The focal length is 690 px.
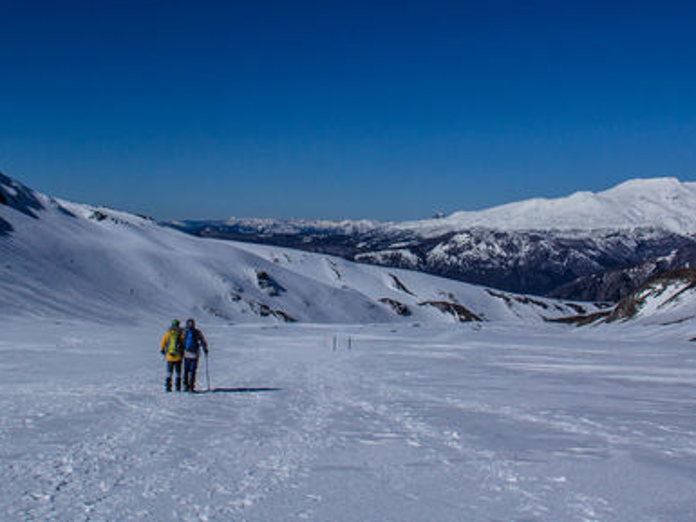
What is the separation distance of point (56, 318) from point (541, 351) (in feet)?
164

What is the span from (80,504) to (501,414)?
32.7 ft

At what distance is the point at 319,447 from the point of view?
11.2 meters

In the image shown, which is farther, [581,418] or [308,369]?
[308,369]

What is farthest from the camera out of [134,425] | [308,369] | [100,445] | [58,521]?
[308,369]

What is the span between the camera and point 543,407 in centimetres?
1645

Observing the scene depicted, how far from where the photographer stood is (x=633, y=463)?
33.5 feet

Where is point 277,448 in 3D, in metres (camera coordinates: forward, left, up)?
(11.04, 1.11, -2.98)

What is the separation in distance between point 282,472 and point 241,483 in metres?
0.78

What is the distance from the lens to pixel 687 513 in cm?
768

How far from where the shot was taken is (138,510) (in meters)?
7.49

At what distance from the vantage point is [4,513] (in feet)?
23.8

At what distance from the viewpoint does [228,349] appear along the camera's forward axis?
1651 inches

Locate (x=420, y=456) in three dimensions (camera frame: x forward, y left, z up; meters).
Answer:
(10.61, -1.11, -2.99)

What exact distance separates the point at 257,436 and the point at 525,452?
4567 millimetres

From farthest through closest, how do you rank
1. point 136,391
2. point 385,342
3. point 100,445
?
point 385,342
point 136,391
point 100,445

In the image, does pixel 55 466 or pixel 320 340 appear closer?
pixel 55 466

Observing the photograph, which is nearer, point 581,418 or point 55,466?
point 55,466

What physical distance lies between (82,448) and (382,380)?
14.0m

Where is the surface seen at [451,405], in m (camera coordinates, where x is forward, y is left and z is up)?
(16.83, -2.51, -3.52)

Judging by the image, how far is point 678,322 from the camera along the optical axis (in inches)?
2842

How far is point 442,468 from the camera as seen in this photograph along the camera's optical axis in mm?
9740

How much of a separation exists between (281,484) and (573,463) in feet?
14.6
